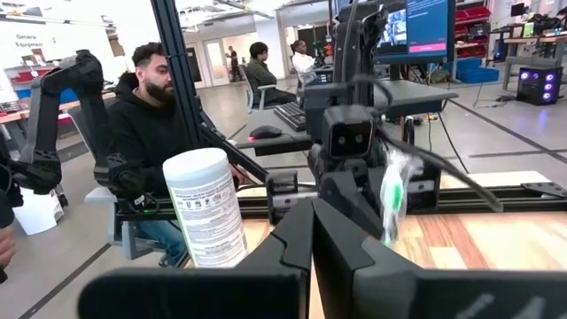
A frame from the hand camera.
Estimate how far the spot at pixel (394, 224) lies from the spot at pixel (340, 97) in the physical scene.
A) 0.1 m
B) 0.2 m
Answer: B) 0.2 m
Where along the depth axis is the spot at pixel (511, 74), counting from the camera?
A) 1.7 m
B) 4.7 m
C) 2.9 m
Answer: B) 4.7 m
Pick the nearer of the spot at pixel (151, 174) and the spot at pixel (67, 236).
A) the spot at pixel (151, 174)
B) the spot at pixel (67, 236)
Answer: A) the spot at pixel (151, 174)
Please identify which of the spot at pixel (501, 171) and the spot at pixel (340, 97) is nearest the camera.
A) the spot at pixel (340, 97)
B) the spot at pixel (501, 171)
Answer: A) the spot at pixel (340, 97)
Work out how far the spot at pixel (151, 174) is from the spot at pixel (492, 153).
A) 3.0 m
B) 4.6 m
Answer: A) 3.0 m
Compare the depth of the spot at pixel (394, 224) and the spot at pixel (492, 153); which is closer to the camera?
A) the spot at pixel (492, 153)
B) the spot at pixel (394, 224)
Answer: B) the spot at pixel (394, 224)
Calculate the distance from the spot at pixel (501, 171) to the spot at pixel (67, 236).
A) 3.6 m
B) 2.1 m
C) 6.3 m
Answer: A) 3.6 m
